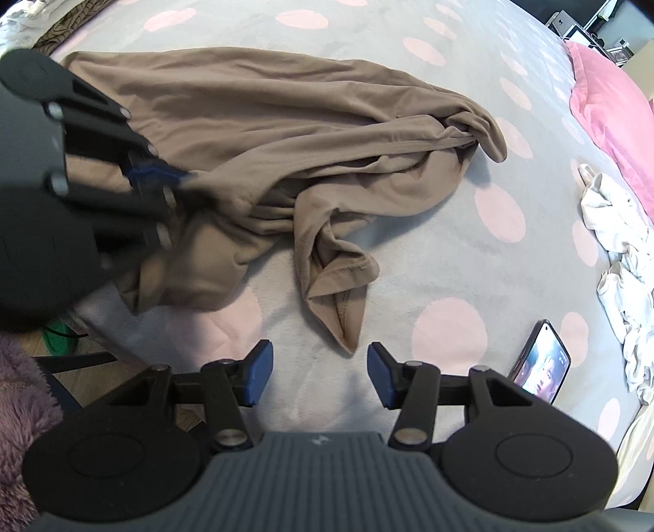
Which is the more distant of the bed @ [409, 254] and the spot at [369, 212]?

The bed @ [409, 254] is further away.

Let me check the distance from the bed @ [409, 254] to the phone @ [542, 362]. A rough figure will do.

Looks like 18 centimeters.

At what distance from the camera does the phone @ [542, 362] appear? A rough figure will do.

The camera is 24 centimeters from the phone @ [542, 362].

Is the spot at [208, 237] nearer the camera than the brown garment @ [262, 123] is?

Yep

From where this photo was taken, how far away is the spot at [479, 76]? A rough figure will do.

Roughly 37 centimeters.

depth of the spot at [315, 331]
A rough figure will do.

Roughly 22 centimeters.

